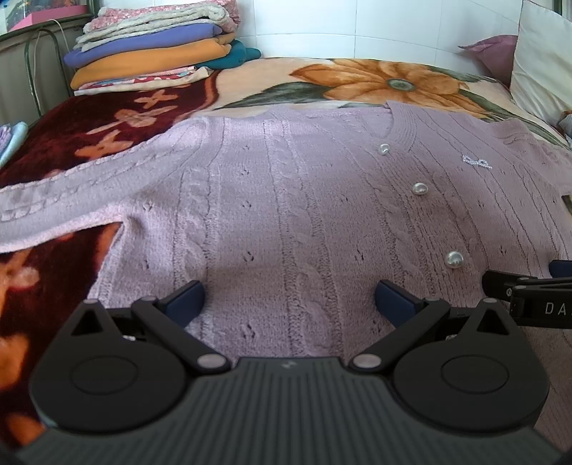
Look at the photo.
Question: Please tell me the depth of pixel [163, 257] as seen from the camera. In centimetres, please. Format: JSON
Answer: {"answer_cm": 15.3}

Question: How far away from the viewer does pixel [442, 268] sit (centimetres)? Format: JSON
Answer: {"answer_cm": 14.9}

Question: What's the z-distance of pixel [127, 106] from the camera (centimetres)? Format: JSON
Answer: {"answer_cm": 44.7}

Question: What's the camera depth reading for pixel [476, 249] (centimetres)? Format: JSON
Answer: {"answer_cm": 15.8}

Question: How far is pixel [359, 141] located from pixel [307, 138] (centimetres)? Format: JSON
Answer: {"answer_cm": 5.3}

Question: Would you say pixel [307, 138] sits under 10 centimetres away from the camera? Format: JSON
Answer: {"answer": false}

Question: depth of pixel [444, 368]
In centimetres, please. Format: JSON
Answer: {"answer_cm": 4.8}

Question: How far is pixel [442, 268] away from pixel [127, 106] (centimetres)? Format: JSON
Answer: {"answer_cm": 59.6}

